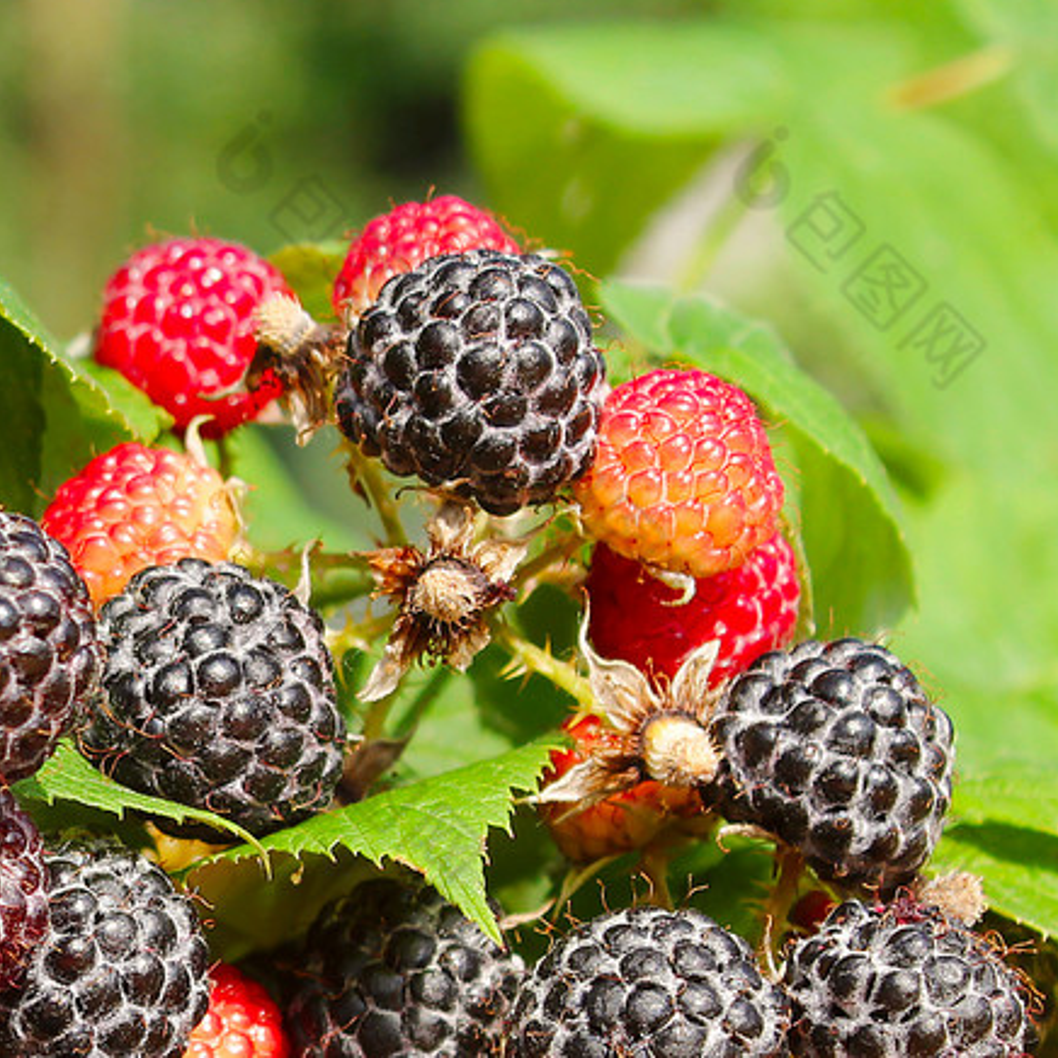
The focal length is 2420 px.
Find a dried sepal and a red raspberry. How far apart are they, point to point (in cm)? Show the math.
Dried sepal: pixel (440, 595), depth ≈ 14.5 cm
Red raspberry: pixel (683, 474), depth ≈ 15.1 cm
Offset in the image plane ≈ 1.6 cm
Depth offset = 15.1 − 14.5 = 0.6 cm
Total distance = √(offset in the image plane² + depth offset²) = √(1.6² + 0.6²) = 1.7 cm
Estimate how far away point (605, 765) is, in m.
0.148
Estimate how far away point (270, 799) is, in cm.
14.4
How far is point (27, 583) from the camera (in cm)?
13.5
